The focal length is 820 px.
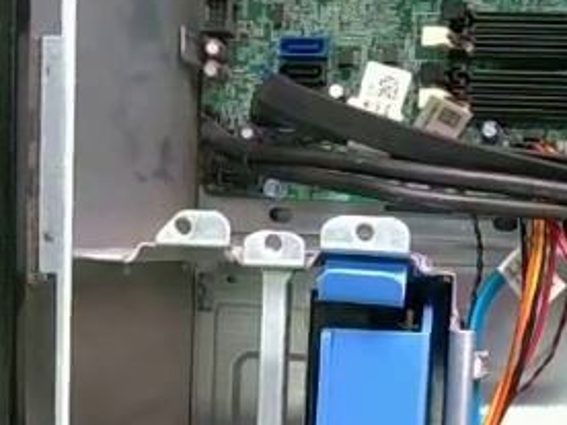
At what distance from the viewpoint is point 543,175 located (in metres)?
0.226

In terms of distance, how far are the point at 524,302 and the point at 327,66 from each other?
0.119 metres

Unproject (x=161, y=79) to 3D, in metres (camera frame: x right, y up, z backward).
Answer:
(-0.040, 0.043, -0.282)

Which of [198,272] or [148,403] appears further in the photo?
[198,272]

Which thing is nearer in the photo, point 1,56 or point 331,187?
point 1,56

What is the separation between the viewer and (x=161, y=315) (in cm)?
28.8

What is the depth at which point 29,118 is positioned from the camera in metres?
0.159

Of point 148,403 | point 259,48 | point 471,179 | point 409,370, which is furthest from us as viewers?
point 259,48

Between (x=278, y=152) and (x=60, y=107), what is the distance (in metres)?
0.096

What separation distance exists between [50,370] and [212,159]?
0.159 meters

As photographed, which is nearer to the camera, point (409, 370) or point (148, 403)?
point (409, 370)

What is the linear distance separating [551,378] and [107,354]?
166 mm

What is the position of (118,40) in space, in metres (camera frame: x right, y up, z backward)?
(-0.047, 0.049, -0.249)

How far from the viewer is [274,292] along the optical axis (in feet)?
0.537

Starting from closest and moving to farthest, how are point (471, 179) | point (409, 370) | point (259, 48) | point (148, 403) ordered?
point (409, 370) → point (471, 179) → point (148, 403) → point (259, 48)

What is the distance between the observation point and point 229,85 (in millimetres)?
311

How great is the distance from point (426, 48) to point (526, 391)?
13.2 centimetres

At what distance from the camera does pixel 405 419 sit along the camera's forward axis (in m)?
0.154

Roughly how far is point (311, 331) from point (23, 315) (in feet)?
0.181

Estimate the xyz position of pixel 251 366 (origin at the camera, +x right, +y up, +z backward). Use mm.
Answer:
(-12, -61, -319)

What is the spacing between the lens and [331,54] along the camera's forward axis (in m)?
0.305

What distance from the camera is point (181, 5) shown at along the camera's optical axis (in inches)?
11.71

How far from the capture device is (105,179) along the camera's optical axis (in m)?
0.241
